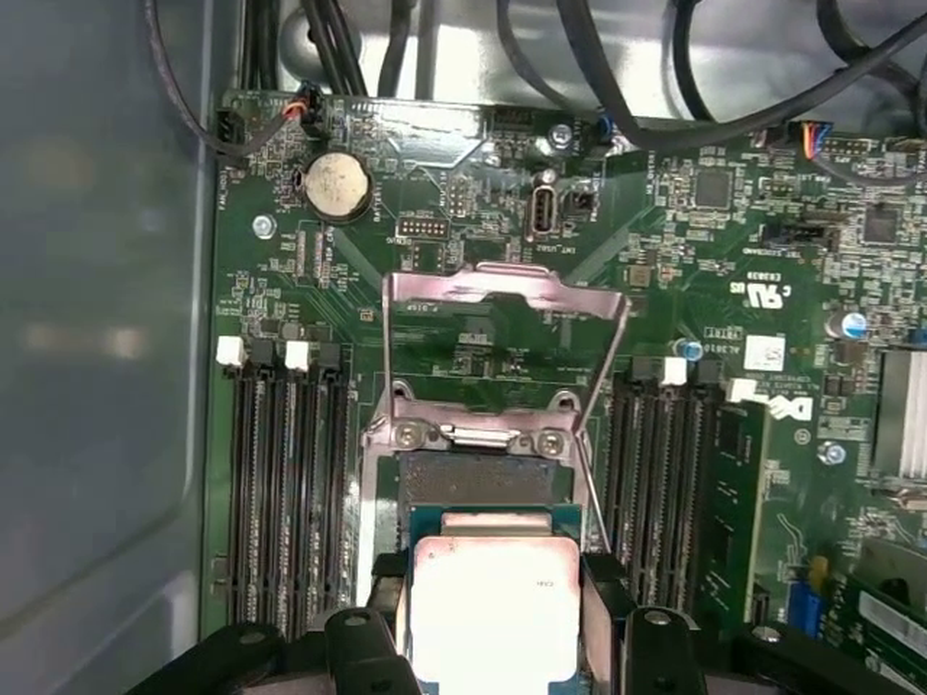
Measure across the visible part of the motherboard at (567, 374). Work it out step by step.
True size ≈ 22.1 cm
Edge pixels: (217, 363), (881, 384)
Size in the image = √((881 - 217)² + (384 - 363)²) = 664 px
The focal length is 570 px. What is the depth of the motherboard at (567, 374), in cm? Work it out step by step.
Depth = focal length × true size / size in the image = 570 × 22.1 / 664 = 19.0 cm
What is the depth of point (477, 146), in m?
0.188
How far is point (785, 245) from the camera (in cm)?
19.1
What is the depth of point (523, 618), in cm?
13.8
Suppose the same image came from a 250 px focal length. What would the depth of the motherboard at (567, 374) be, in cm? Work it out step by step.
Depth = focal length × true size / size in the image = 250 × 22.1 / 664 = 8.3 cm
